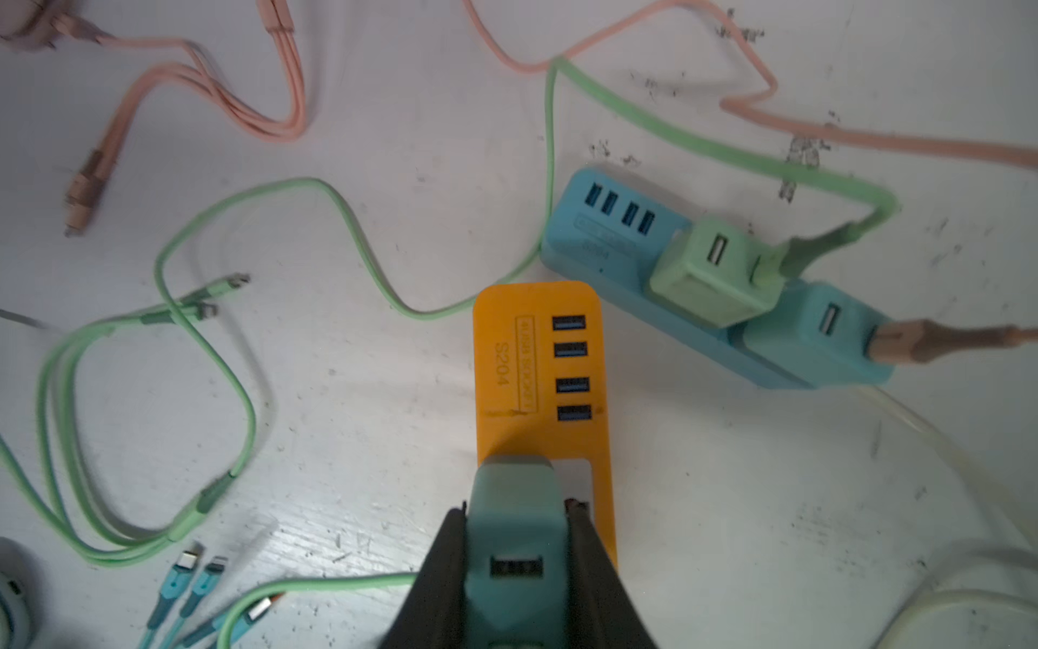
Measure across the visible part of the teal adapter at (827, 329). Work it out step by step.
Real size: about 3.8 cm
Edge pixels: (800, 378), (847, 295)
Size in pixels = sqrt((847 - 800)^2 + (378 - 295)^2) = 95 px
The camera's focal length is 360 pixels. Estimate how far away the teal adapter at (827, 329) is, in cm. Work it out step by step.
Depth = focal length * real size / size in pixels = 360 * 3.8 / 95 = 14.4 cm
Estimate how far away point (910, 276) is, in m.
0.219
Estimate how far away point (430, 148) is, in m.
0.232
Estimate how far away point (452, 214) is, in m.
0.226
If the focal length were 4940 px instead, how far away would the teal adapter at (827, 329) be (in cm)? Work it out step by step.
Depth = focal length * real size / size in pixels = 4940 * 3.8 / 95 = 197.6 cm
